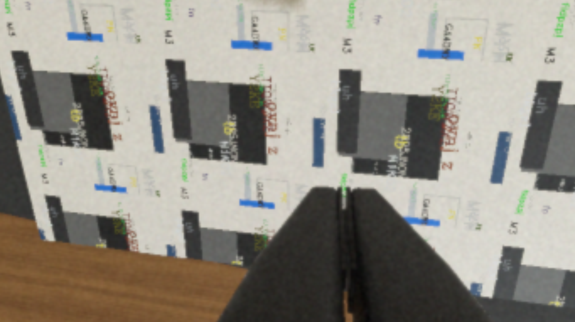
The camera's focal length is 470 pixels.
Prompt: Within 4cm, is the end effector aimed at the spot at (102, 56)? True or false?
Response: false

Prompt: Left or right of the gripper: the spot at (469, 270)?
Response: right

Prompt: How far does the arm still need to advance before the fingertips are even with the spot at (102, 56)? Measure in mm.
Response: ~71mm

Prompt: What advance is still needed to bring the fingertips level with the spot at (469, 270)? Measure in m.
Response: ~0.036m

